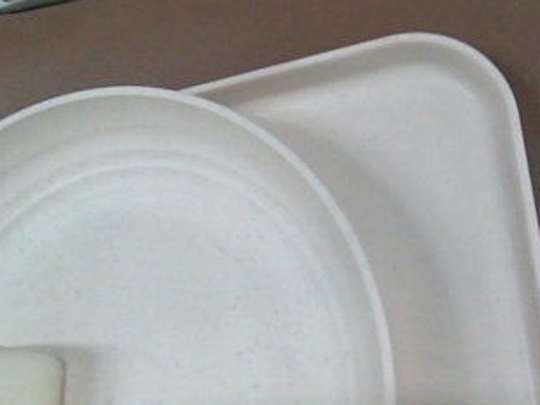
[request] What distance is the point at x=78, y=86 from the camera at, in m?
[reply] ~0.274 meters.
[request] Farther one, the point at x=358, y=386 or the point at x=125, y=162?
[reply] The point at x=125, y=162.
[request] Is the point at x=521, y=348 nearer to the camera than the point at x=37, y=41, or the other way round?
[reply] The point at x=521, y=348.
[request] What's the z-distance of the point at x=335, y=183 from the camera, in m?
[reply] ~0.214 meters.
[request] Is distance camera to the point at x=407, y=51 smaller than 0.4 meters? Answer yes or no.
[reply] Yes.
